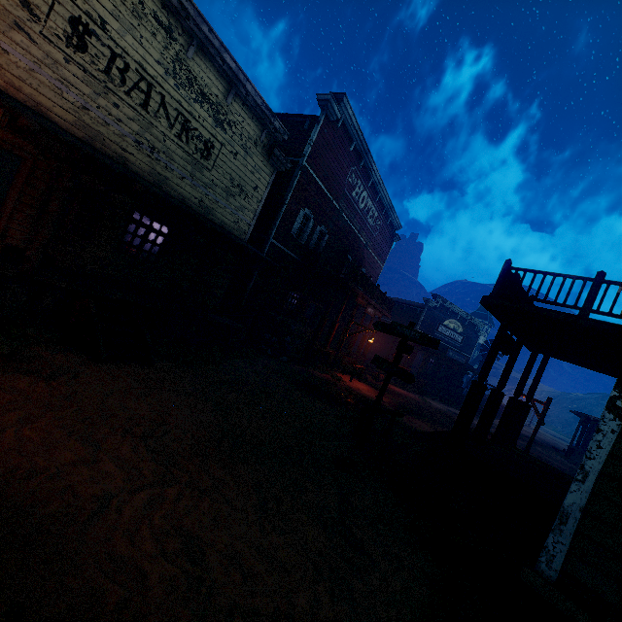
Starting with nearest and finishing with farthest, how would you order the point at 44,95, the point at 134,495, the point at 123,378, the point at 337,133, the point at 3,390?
the point at 134,495 → the point at 3,390 → the point at 123,378 → the point at 44,95 → the point at 337,133

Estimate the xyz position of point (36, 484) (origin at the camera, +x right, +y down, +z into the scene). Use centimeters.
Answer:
(-266, 168, 301)

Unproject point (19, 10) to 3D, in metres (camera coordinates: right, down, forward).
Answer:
(-5.78, -5.97, 6.18)

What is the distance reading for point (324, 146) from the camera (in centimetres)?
1559

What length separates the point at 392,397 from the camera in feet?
58.2

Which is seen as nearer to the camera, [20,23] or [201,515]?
[201,515]

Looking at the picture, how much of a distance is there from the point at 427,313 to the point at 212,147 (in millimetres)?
24793

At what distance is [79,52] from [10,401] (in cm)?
781

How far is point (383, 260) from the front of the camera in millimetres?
28250

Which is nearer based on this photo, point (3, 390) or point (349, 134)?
point (3, 390)

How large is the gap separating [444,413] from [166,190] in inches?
778

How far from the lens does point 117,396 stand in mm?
5262

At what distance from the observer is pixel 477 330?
113 ft

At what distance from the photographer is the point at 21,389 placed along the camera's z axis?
438 cm

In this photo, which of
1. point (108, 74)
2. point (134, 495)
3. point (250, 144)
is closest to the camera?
point (134, 495)

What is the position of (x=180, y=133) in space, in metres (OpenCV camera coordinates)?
(-4.01, -5.44, 9.55)

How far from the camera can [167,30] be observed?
8.32 meters

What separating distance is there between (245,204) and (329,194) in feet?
21.5

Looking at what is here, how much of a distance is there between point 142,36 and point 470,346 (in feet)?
118

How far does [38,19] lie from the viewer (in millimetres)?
6410

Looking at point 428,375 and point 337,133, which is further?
point 428,375

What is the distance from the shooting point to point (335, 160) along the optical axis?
16859 mm

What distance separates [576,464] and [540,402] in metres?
12.1
